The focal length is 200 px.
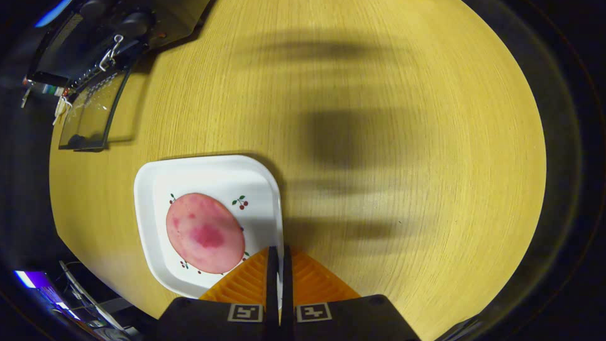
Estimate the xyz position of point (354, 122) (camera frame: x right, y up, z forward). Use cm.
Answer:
(3.7, 3.9, 13.8)

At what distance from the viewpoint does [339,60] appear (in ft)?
0.461

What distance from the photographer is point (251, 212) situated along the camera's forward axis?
14.8cm

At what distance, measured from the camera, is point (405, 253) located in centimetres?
12.6

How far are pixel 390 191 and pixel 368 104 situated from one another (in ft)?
0.238

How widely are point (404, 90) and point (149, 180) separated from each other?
0.250m

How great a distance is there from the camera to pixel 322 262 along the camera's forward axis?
13.9 centimetres

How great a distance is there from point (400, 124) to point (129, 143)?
30.0cm

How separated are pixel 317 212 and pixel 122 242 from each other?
0.300m

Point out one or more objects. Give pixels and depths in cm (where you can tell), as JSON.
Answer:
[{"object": "white square plate", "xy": [209, 176], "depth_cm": 15.5}, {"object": "table", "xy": [378, 91], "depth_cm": 13.4}, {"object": "black toaster oven", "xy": [139, 16]}]

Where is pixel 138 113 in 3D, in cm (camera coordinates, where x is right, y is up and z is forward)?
(-20.9, 8.3, 18.5)

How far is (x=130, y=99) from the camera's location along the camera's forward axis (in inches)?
7.56

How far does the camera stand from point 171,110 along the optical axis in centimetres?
17.2

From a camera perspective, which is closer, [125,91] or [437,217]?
[437,217]

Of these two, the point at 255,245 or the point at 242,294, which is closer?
the point at 242,294

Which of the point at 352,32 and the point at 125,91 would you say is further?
the point at 125,91

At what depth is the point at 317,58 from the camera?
0.144m

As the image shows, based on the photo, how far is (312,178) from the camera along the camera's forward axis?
0.142 metres
